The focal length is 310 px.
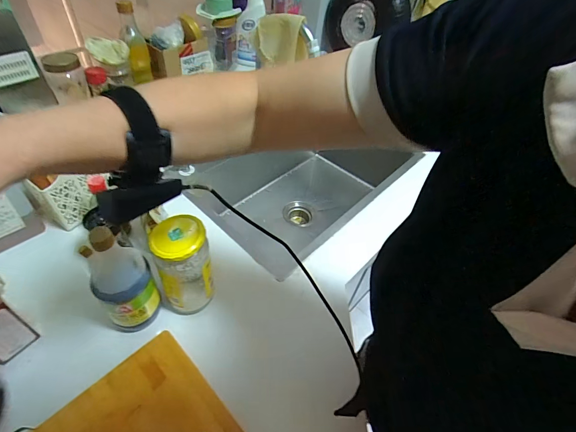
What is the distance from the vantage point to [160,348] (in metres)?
0.496

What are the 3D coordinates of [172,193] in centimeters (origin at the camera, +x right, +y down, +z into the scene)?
(-11.0, -2.1, 28.7)

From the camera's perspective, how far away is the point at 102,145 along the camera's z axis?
0.203 metres

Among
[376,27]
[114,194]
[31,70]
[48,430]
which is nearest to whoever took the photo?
[114,194]

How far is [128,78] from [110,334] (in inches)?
22.56

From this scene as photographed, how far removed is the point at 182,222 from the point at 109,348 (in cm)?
25.9

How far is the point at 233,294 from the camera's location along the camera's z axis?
58.7 centimetres

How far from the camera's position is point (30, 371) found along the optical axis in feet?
1.559

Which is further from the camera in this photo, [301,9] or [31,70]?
[301,9]

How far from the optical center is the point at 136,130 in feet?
0.720

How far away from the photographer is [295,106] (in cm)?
26.9

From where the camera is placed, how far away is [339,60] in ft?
0.822

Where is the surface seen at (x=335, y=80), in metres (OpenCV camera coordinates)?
(0.038, -0.110, 0.249)

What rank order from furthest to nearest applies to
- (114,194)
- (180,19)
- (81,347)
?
(180,19) > (81,347) > (114,194)

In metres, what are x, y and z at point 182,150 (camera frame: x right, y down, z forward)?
(-0.089, -0.056, 0.253)

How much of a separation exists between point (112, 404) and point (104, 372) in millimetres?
81

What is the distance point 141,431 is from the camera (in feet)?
1.389

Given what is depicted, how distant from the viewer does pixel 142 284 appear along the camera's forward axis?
0.468 m

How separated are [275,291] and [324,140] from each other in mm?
380

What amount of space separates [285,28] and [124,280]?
624 millimetres

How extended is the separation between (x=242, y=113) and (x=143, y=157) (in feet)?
0.317

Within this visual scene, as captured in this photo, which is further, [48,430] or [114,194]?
[48,430]
